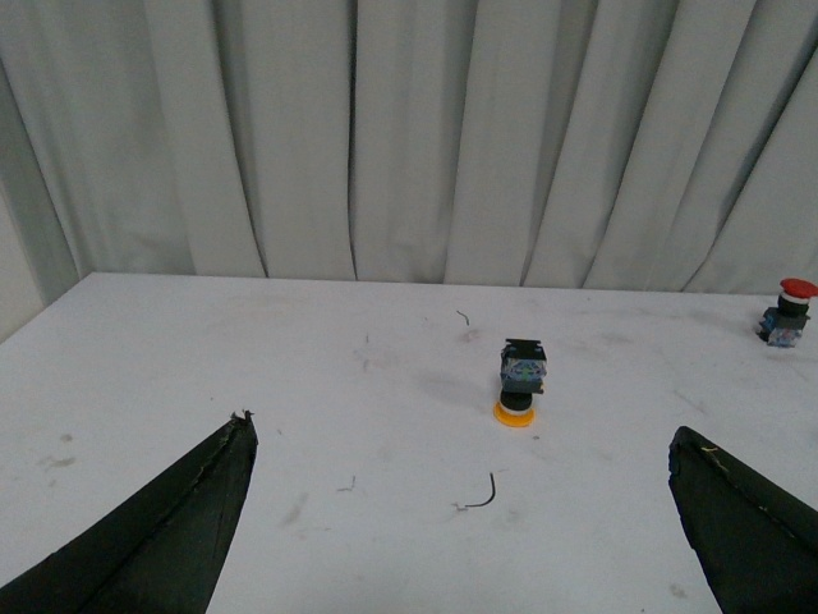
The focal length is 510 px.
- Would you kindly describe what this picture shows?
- A gripper's two dark fingers reach over a marked white table holding two push-button switches, one with an orange-yellow base and one with a red top, with a light grey curtain behind.
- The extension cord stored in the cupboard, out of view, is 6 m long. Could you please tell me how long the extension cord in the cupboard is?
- The extension cord is 6 m long.
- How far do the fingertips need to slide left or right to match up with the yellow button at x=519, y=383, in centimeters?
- 8.7 cm right
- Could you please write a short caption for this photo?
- Two push-button switches rest on a scuffed white table in front of pale grey curtains.
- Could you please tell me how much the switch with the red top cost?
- I can't tell from the photo.
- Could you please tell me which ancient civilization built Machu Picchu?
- Machu Picchu was built by the Inca civilization in the 15th century.
